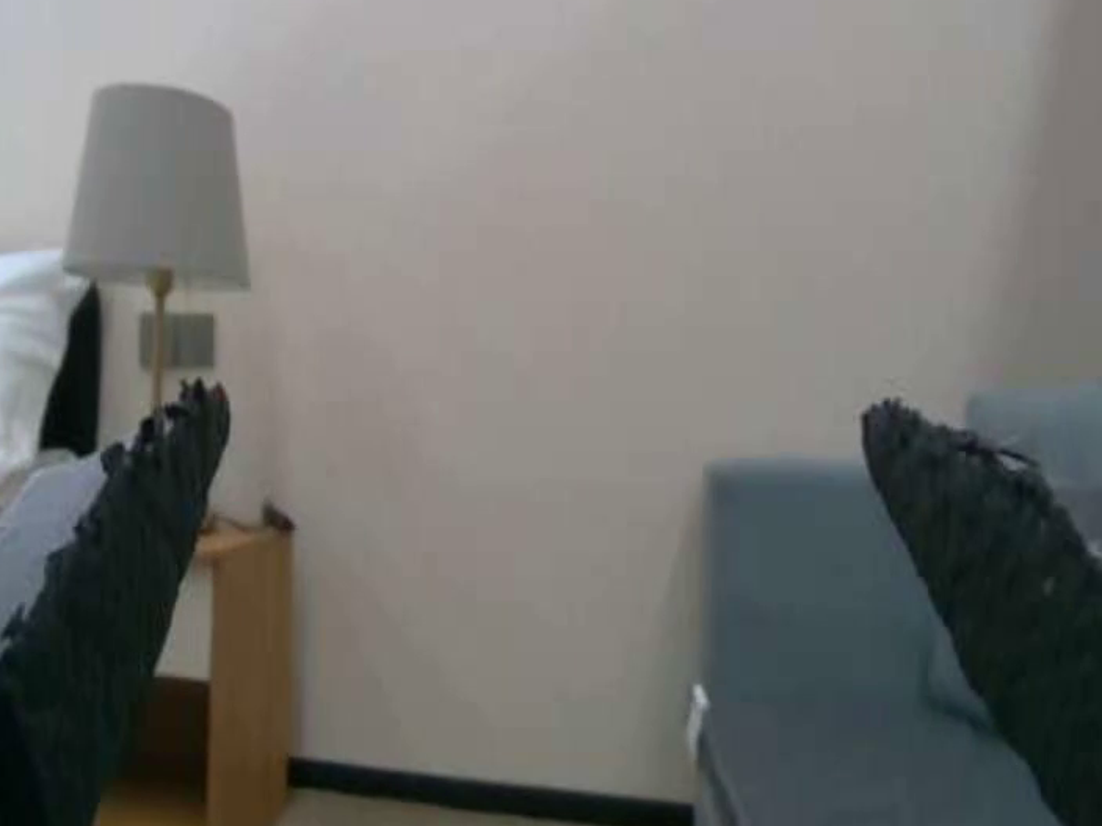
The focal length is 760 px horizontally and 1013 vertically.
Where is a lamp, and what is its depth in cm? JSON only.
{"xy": [155, 220], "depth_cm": 127.9}
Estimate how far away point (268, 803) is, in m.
1.45
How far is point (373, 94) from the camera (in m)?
1.59
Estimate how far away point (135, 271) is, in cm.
130.4
